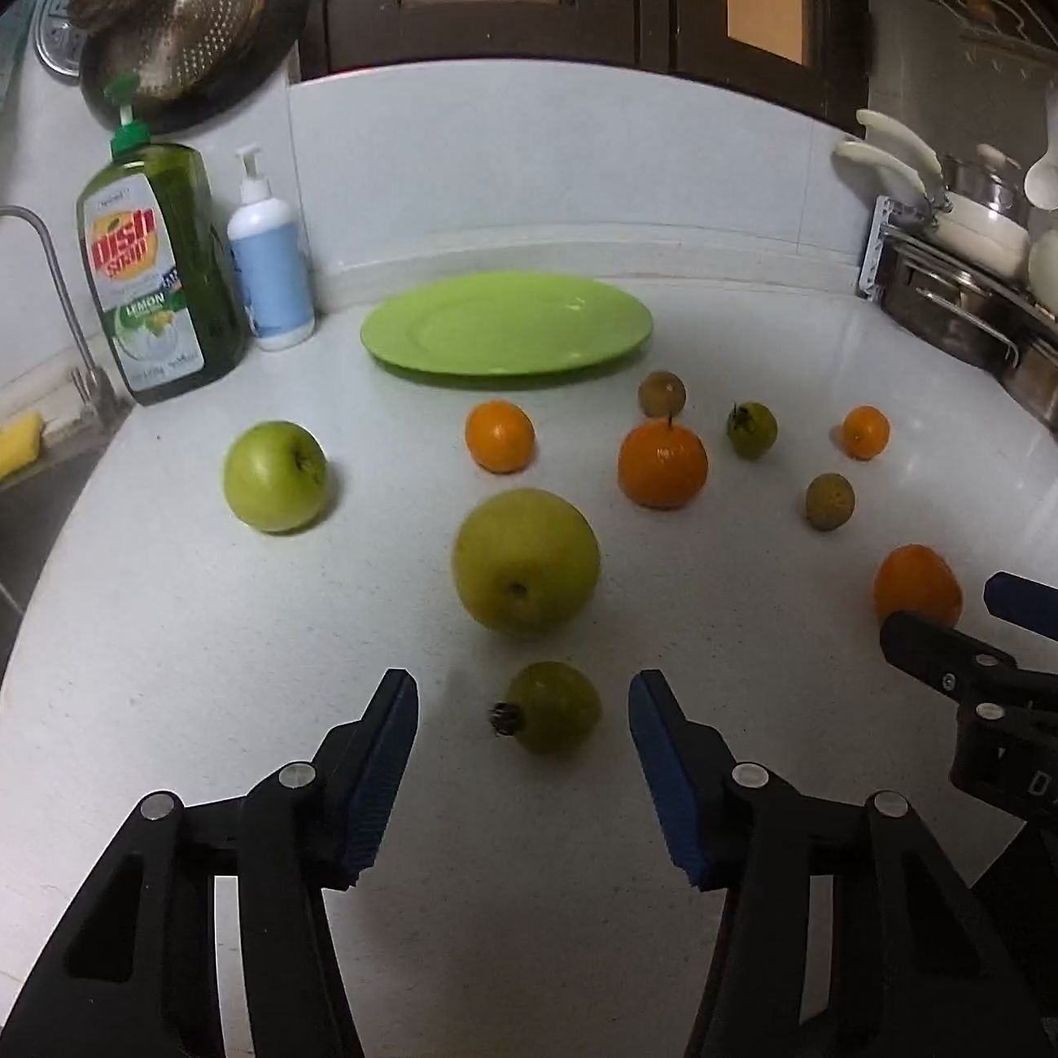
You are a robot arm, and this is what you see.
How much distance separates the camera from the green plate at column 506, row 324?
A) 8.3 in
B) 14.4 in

B

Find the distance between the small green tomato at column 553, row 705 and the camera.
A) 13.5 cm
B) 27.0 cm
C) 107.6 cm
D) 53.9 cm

A

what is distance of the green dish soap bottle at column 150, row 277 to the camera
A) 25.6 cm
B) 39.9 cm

A

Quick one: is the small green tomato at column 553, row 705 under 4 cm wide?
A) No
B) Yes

B

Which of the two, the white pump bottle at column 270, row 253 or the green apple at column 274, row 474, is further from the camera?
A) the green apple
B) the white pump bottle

B

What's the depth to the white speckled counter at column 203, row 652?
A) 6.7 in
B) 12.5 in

A

